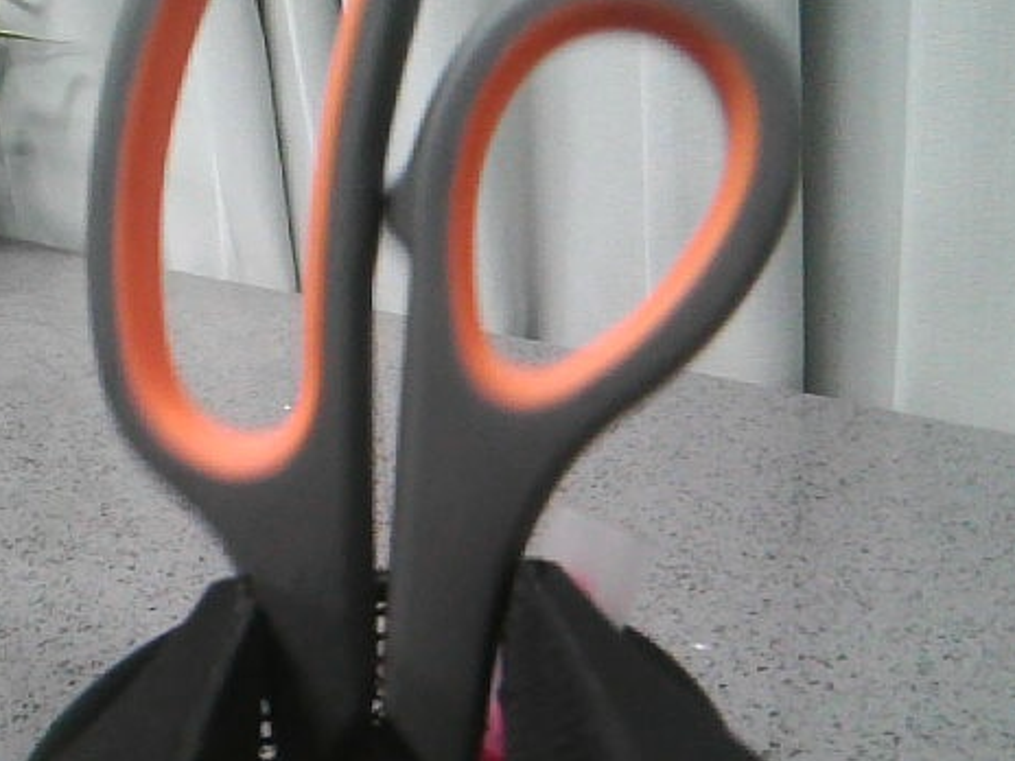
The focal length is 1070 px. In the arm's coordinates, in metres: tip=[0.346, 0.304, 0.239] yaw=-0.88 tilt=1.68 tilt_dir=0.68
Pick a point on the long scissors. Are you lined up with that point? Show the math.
Long scissors: at (423, 425)
Going straight down, the gripper lands at: (393, 648)
Gap right in the picture ≈ 0.006 m
Gap up in the picture ≈ -0.010 m (measured in the arm's xy plane; from this camera angle, the point appears above the landing spot)
Picture right, in the arm's axes = (cos(yaw), sin(yaw)) = (cos(-0.88), sin(-0.88)) = (0.637, -0.771)
Picture up, in the arm's axes = (-sin(yaw), cos(yaw)) = (0.771, 0.637)
Move = gap right * picture right + gap up * picture up = 0.006 * (0.637, -0.771) + (-0.010) * (0.771, 0.637) = (-0.004, -0.011) m
New position = tip + move = (0.346, 0.304) + (-0.004, -0.011) = (0.342, 0.293) m
Distance to move = sqrt((-0.004)^2 + (-0.011)^2) = 0.012 m
Lined up (within 0.02 m)? 0.012 < 0.02, so yes
